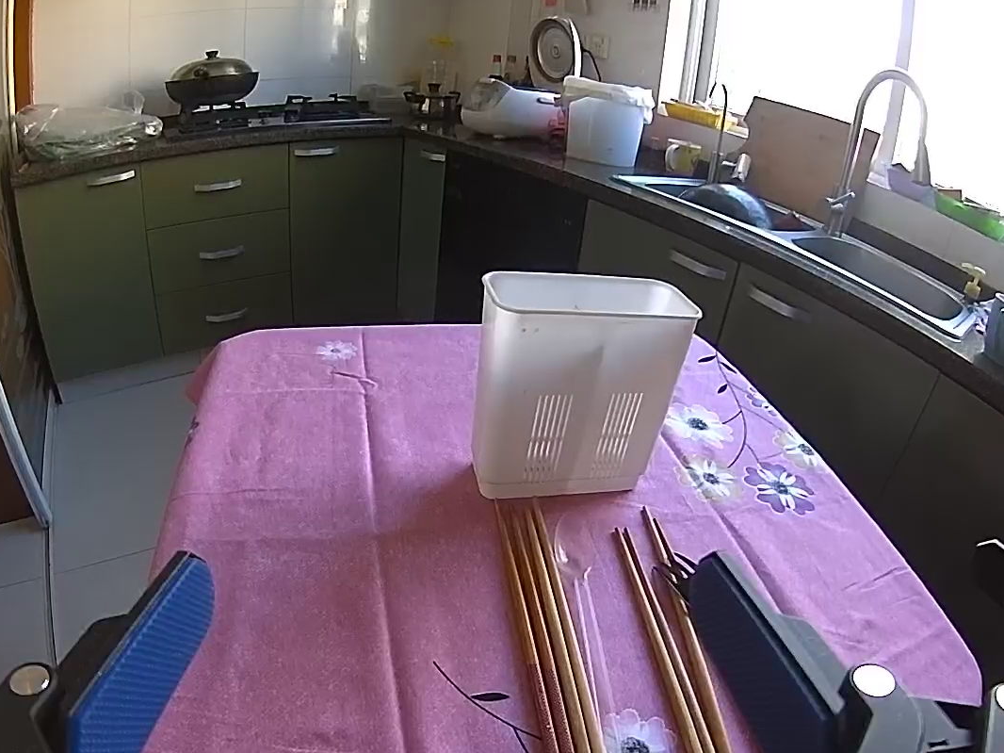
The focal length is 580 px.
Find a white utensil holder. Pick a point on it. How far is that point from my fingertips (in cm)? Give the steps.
Where the fingertips would meet: at (449, 549), depth ≈ 13.1 cm
White utensil holder: at (578, 369), depth ≈ 36.9 cm
Ahead = object depth - fingertip depth = 36.9 - 13.1 = 23.8 cm
Right of the fingertips ≈ 8.3 cm
Down from the fingertips ≈ -5.3 cm
Straight-line distance = √(ahead² + right² + down²) = √(23.8² + 8.3² + (-5.3)²) = 25.8 cm
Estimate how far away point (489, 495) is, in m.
0.427
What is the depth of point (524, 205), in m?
1.380
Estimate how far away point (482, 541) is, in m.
0.393
